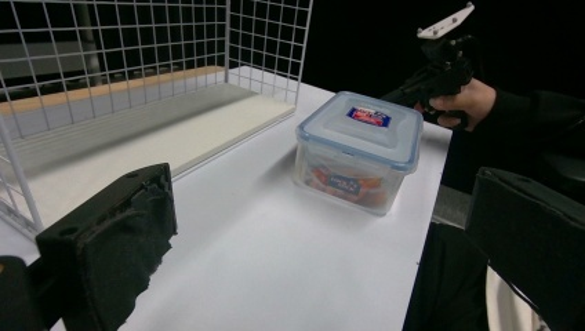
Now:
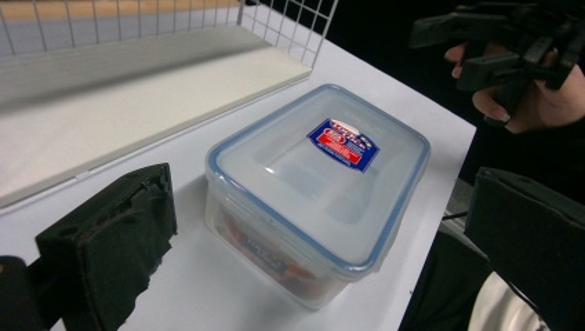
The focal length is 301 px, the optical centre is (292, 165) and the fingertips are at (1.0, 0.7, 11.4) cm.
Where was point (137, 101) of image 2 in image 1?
[153, 148]
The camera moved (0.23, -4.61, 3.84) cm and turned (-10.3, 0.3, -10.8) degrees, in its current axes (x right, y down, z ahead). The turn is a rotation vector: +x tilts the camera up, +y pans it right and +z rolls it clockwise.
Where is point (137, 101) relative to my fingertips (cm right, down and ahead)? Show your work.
In image 1: (153, 148)
Lens distortion: small
With the camera's turn undone = (153, 148) rotated by (10.3, -0.3, 10.8) degrees = (157, 65)
Parallax in y = 65 - 101 = -36 px
Pixels from centre = 65 - 165 = -100 px
Depth = (focal length * move down - pixels from centre * move ahead) / parallax = (301 * (-4.61) - (-100) * 3.84) / (-36) = (-1387.61 - (-384)) / (-36) = -1003.61 / (-36) = 27.9 cm
Right of the camera ~ -14.5 cm
Down from the camera ~ -6.1 cm
Offset = (right, down, depth) - fingertips = (-14.5, -6.1, 27.9) - (1.0, 0.7, 11.4) = (-15.5, -6.8, 16.5) cm
Between the fingers? no
